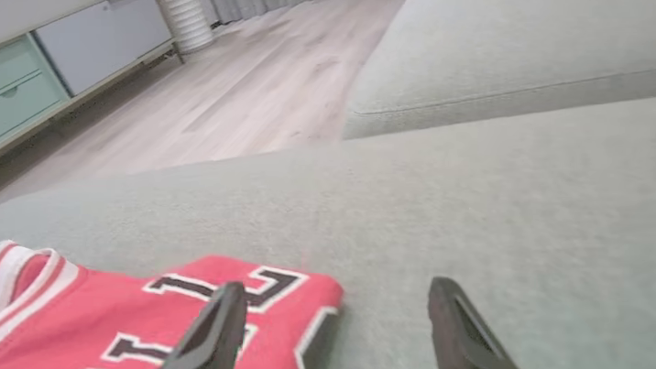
[INFO] farthest of the spot at pixel (352, 64) and the spot at pixel (603, 123): spot at pixel (352, 64)
[INFO] farthest of the spot at pixel (5, 107) and the spot at pixel (614, 207): spot at pixel (5, 107)
[INFO] farthest of the spot at pixel (305, 366) and the spot at pixel (197, 149): spot at pixel (197, 149)
[INFO] the spot at pixel (157, 145) depth (from camera) (feet): 5.8
[INFO] the spot at pixel (614, 207) / the spot at pixel (352, 64) distance (feet): 5.9
